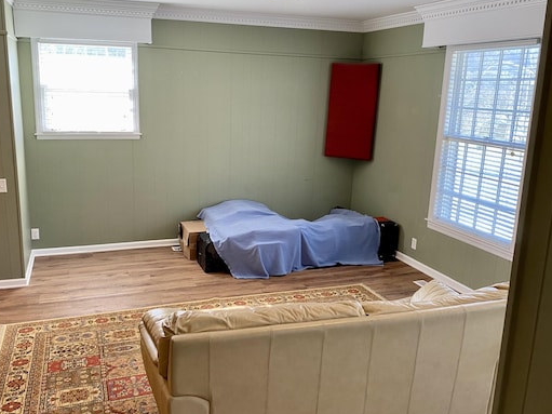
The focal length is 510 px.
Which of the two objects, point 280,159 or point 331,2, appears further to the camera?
point 280,159

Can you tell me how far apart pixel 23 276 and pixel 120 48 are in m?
2.62

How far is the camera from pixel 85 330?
12.8 feet

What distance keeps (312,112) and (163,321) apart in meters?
4.43

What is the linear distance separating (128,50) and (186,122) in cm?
101

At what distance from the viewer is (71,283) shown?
4820 mm

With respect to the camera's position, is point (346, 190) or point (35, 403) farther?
point (346, 190)

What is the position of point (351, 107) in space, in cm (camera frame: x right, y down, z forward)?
(93, -122, 628)

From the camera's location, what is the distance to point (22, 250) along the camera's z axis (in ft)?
15.3

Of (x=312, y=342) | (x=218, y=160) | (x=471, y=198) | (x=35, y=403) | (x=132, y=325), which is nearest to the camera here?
(x=312, y=342)

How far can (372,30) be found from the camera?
20.4ft

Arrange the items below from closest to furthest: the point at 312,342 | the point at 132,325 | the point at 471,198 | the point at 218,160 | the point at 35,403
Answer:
the point at 312,342 → the point at 35,403 → the point at 132,325 → the point at 471,198 → the point at 218,160

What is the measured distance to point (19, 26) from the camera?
16.3 feet

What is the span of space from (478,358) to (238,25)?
4.60 metres

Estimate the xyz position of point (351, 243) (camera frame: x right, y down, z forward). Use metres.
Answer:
(0.85, 0.41, 5.73)

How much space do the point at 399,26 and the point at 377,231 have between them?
90.6 inches

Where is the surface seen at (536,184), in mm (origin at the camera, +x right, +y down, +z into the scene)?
(383, -33, 759)

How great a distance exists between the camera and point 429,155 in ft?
17.4

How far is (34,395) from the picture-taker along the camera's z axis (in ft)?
10.0

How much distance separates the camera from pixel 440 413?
106 inches

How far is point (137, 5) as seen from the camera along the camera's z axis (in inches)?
209

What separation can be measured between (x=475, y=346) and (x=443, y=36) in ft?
10.8

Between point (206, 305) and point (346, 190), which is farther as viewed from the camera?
point (346, 190)
